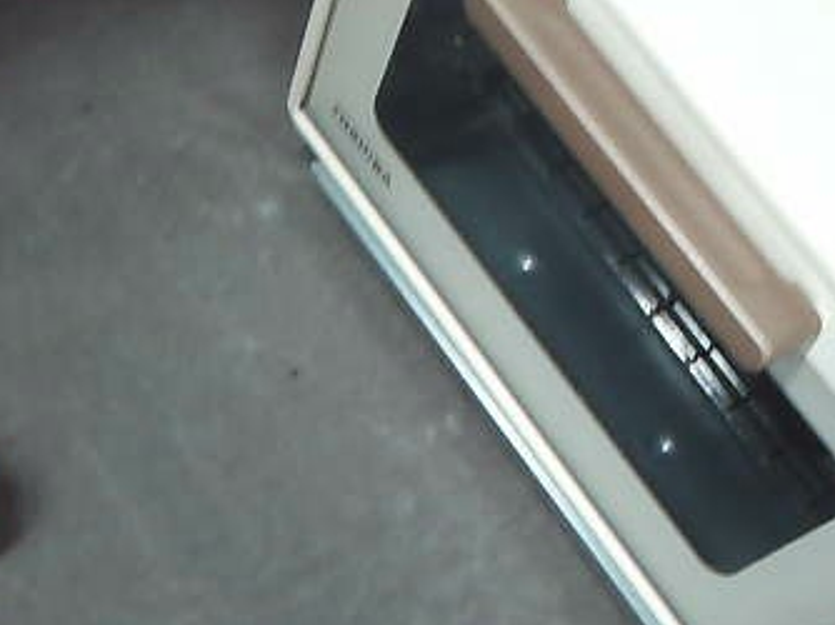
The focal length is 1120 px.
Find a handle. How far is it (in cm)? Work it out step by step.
Location: (753, 311)
Edge pixels: (606, 192), (669, 142)
Size in the image = sqrt((669 - 606)**2 + (192 - 142)**2) = 80 px
Physical size ~ 2.3 cm
Depth = focal length * physical size / size in the image = 1120 * 2.3 / 80 = 32.2 cm
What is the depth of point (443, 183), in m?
0.429
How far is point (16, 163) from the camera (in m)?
0.454
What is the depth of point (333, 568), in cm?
43.0
